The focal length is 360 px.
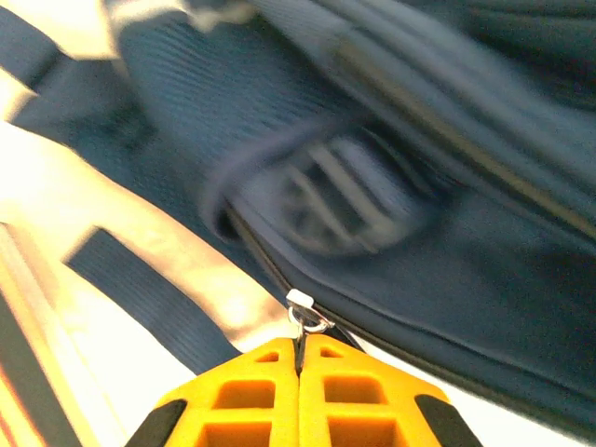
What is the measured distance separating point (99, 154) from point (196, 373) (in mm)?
125

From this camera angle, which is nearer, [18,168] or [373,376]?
[373,376]

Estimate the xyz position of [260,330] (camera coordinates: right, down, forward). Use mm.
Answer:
(-19, 60, 199)

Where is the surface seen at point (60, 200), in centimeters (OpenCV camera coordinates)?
(-12.1, -1.1, 18.7)

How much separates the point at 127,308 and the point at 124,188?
2.46 inches

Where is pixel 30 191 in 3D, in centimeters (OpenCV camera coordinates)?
(-13.6, -1.5, 18.5)

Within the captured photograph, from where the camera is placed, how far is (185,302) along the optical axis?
190 millimetres

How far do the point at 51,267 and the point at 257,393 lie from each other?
16.0 centimetres

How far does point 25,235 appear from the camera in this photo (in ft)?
0.596

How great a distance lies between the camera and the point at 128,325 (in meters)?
0.186

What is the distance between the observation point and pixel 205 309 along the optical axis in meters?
0.195

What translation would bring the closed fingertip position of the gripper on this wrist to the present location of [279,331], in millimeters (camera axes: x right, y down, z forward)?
(-9, 27, 107)

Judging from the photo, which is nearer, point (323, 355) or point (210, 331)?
point (323, 355)

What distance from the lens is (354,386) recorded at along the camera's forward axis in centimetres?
7.2

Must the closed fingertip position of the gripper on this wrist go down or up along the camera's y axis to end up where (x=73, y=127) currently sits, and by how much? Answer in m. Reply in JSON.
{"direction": "up", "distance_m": 0.083}

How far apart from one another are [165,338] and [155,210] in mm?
67

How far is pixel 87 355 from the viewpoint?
0.590 feet

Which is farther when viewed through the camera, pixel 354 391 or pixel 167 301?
pixel 167 301

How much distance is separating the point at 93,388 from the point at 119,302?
4.3cm

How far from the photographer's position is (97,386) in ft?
0.586

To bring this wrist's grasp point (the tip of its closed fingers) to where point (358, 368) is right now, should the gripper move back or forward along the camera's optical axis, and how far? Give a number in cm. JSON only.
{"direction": "back", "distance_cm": 2.1}

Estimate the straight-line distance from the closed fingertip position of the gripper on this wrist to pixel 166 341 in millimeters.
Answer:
117

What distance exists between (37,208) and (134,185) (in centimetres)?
5.0

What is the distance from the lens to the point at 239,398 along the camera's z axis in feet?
0.239

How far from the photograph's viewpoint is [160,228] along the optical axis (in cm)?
19.6
